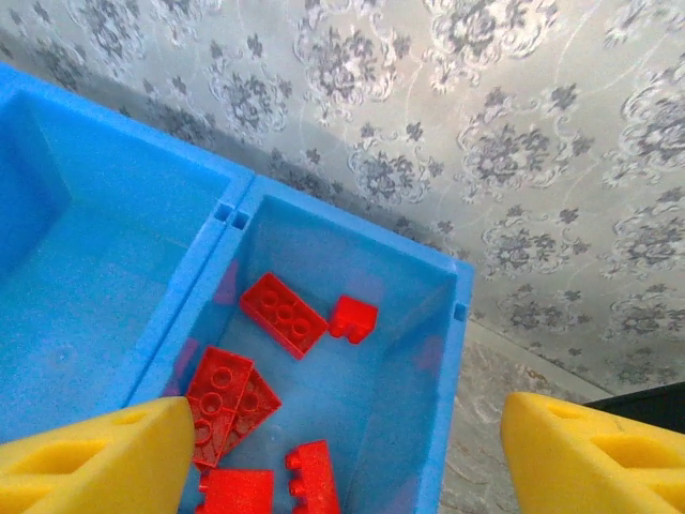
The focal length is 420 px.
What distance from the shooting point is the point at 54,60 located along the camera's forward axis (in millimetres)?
350

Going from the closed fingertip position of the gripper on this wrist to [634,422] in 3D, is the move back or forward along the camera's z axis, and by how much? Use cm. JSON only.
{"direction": "back", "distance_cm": 1.9}

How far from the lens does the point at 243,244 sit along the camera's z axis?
0.25 metres

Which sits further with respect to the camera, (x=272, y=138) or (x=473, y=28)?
(x=272, y=138)

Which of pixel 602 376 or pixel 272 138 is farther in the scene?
pixel 602 376

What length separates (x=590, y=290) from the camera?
1.042 ft

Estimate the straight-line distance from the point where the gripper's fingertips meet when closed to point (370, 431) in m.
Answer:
0.23

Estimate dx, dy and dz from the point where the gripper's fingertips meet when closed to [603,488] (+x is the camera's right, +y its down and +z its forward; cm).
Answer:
(3.6, -0.2, -3.4)

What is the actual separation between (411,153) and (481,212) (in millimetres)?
67

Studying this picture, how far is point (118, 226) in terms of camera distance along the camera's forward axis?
329mm

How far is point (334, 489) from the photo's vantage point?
0.26 metres

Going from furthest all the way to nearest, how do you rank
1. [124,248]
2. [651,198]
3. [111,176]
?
[124,248]
[111,176]
[651,198]

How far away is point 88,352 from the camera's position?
0.28 m

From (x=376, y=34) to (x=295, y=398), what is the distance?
0.25 meters

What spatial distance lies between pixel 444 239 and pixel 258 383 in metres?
0.18

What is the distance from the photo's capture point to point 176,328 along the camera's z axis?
202 mm

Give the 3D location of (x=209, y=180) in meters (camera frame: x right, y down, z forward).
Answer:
(-0.083, -0.047, 0.257)

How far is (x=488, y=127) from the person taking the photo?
0.25 meters

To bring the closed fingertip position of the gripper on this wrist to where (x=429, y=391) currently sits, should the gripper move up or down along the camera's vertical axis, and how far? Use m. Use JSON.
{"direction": "down", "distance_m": 0.041}

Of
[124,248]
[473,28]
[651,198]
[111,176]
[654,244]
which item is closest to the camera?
[473,28]

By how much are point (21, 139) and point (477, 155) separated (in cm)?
28.2

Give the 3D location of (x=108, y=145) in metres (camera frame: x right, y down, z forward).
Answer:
(-0.147, -0.070, 0.259)

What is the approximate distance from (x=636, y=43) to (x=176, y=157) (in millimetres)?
244

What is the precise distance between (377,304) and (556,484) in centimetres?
25.0

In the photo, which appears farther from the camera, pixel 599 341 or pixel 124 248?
pixel 599 341

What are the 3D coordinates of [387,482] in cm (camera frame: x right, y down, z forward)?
(2.6, 13.1, 24.2)

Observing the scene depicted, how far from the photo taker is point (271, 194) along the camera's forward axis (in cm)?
25.3
